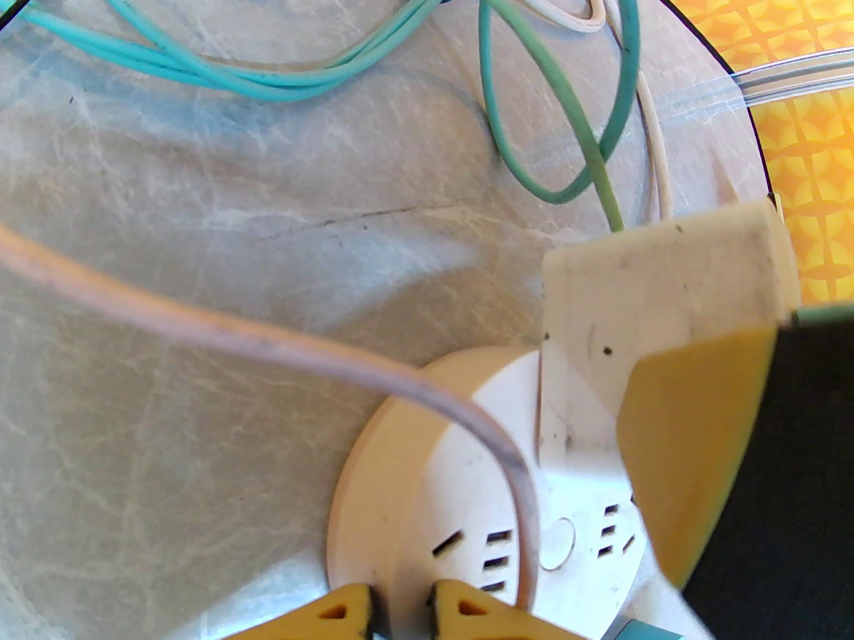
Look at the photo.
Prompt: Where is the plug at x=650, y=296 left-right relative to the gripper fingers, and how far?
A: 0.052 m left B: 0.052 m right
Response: B

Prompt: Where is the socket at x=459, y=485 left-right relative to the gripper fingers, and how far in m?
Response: 0.020 m right

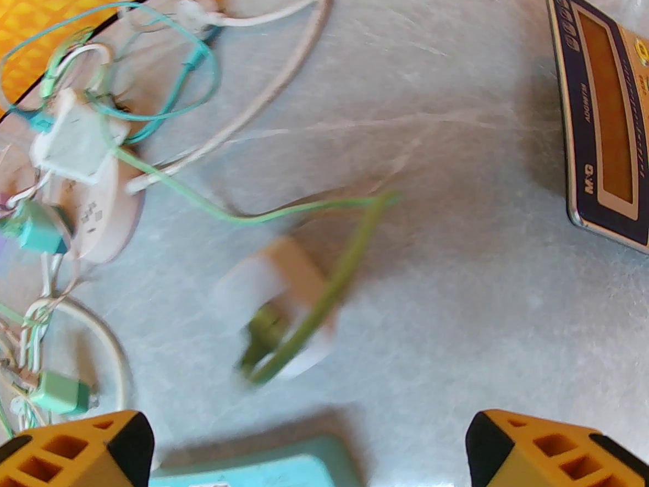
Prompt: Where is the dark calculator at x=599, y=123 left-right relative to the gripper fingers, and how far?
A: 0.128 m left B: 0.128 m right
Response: B

